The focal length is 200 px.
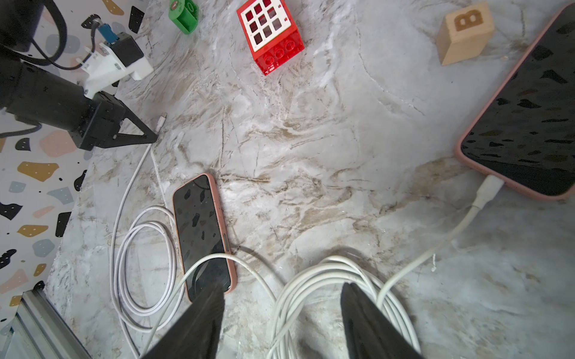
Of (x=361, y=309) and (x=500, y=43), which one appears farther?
(x=500, y=43)

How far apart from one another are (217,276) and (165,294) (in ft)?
0.33

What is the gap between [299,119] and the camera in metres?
0.25

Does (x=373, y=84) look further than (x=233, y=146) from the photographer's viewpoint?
No

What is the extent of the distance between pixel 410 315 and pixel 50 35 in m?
0.73

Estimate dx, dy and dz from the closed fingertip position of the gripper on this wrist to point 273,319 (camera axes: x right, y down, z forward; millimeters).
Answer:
(-9, 73, 93)

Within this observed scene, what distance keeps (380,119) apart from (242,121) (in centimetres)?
17.9

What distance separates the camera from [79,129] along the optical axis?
25.6 cm

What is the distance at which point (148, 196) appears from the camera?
33.7cm

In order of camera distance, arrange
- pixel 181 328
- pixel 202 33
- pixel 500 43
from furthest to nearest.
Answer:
pixel 202 33 > pixel 500 43 > pixel 181 328

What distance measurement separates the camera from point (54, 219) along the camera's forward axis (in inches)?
18.08

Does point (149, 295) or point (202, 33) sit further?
point (202, 33)

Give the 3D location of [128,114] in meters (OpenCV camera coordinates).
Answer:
(-0.228, -0.088, 0.295)

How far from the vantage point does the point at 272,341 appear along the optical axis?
0.584 ft

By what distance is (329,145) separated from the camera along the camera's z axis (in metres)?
0.23

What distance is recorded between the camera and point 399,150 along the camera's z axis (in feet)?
0.66

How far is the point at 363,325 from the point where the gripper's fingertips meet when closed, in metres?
0.04

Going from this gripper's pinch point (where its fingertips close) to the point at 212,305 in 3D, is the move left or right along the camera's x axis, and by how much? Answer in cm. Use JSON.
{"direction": "left", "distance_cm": 2.9}

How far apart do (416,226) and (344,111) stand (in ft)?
0.44

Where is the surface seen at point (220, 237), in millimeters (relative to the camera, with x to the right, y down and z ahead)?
(-78, 69, 251)

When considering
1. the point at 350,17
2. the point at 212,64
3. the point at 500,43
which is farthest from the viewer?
the point at 212,64

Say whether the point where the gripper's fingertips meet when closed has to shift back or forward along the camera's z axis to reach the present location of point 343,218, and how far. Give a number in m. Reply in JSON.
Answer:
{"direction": "forward", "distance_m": 0.115}

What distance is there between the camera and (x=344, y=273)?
0.19 m

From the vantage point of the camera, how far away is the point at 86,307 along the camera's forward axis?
0.35 meters

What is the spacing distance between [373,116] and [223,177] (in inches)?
7.94

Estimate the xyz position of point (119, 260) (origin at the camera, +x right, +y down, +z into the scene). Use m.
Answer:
(-0.268, 0.126, 0.328)

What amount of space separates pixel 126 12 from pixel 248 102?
1.583ft
